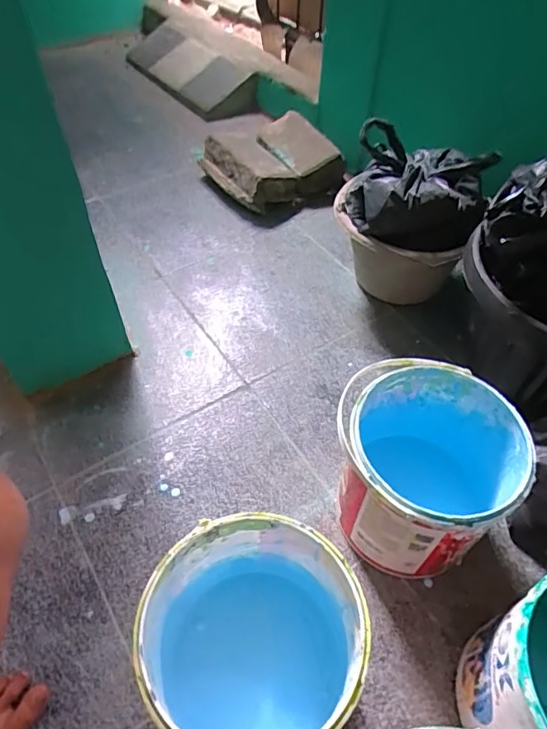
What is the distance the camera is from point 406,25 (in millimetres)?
956

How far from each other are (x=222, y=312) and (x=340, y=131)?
560 millimetres

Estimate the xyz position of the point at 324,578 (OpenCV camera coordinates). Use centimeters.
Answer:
(5.1, 21.2, 49.9)

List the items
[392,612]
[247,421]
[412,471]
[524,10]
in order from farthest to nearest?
[524,10] → [247,421] → [412,471] → [392,612]

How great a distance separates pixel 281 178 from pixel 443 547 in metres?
0.80

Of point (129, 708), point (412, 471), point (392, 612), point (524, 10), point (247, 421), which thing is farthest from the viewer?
point (524, 10)

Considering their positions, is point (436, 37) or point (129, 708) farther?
point (436, 37)

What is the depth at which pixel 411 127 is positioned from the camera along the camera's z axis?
1190 mm

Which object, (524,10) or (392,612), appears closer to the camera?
(392,612)

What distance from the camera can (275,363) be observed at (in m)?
0.81

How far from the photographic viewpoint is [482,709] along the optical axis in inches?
18.39

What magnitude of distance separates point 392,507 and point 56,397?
1.721 feet

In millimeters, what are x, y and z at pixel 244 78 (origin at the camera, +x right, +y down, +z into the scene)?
(-74, -740, 1297)

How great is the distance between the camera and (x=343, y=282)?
917 millimetres

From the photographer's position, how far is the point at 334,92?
3.521 feet

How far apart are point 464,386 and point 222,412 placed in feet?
1.15

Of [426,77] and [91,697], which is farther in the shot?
[426,77]

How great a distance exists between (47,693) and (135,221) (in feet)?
2.72

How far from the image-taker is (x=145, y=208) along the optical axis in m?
1.07

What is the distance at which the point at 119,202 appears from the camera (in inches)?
43.46

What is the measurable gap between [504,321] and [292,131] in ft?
2.30

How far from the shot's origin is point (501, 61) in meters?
1.10

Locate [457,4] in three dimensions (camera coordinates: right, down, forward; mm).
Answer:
(349, -684, 954)
